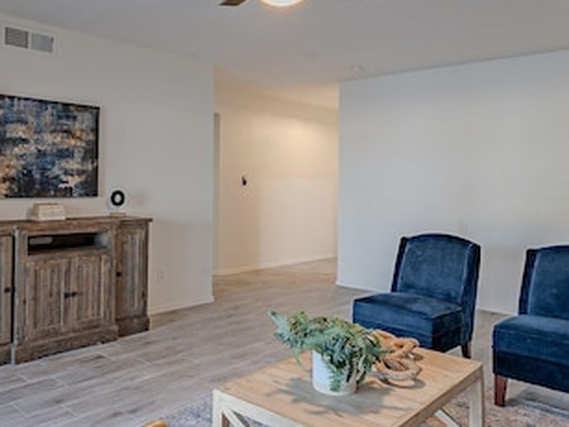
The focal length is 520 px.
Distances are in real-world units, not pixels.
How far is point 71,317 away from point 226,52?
2.90 metres

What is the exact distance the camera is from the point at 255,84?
6795 mm

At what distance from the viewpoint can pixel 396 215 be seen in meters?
6.50

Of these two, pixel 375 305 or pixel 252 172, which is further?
pixel 252 172

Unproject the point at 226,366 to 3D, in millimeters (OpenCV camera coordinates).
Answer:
(-441, 1085, 3763)

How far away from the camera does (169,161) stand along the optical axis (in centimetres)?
517

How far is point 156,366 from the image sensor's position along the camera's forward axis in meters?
3.69

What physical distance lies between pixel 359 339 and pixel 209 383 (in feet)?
5.60

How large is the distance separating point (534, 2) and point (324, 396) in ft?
10.9

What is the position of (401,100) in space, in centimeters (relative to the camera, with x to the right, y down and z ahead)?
(133, -135, 641)

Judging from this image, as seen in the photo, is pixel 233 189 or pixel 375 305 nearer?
pixel 375 305

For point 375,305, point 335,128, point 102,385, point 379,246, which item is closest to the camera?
point 102,385

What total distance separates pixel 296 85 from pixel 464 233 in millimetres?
2728

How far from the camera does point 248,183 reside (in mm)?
7716

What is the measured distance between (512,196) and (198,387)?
13.0 feet

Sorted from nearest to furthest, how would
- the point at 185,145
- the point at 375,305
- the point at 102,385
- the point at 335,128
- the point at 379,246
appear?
the point at 102,385 → the point at 375,305 → the point at 185,145 → the point at 379,246 → the point at 335,128

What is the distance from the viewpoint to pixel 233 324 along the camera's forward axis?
4865 mm

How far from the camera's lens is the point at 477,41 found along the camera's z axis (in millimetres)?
5022

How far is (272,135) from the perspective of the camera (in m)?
8.05

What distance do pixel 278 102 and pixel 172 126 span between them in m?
3.18

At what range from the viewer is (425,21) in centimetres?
433

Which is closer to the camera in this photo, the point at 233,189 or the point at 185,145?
the point at 185,145

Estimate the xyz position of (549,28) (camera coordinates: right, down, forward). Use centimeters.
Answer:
(215, -156, 468)
